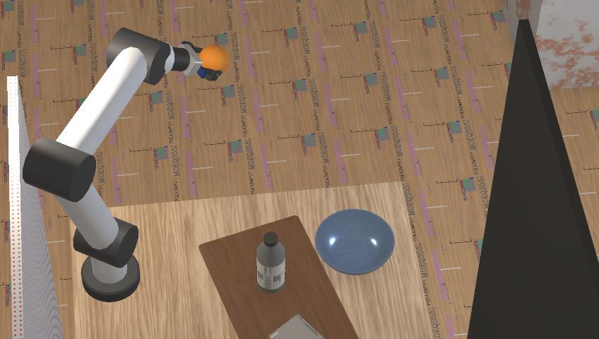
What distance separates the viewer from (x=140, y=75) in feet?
11.28

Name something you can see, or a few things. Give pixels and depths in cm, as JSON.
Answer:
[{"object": "bowl", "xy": [354, 241], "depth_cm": 365.4}]

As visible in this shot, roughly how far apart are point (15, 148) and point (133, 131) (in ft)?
5.02

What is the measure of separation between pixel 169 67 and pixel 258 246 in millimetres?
424

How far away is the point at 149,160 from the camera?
4706 mm

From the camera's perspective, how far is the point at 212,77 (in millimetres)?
3625

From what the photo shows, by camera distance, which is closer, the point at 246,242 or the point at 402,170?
the point at 246,242

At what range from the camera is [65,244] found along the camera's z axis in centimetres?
452.0

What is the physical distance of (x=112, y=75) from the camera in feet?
11.06

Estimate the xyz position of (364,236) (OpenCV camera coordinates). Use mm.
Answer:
(142, 146, 3657)

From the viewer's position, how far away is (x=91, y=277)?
354.8cm

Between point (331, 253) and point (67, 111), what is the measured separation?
1.44m

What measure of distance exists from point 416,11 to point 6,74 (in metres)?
1.24

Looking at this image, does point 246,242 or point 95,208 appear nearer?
point 95,208

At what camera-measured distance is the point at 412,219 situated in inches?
180.55

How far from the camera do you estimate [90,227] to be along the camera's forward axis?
3312 mm

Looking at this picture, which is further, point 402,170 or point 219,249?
point 402,170

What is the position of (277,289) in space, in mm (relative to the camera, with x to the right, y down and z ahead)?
(-46, 256, 3565)
